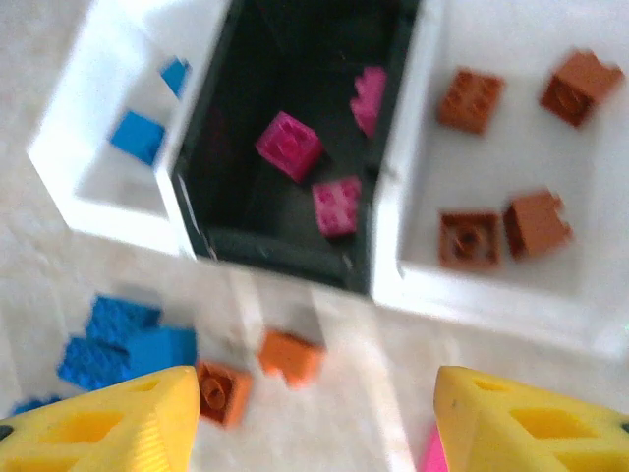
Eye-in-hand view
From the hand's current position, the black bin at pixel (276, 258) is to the left.
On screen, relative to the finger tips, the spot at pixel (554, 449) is lower.
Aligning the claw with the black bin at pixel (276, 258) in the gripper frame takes 2.3 centimetres left and 4.0 centimetres down.
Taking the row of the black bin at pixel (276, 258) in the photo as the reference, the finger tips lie below it.
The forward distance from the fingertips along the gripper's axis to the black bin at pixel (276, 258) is 13.8 centimetres.
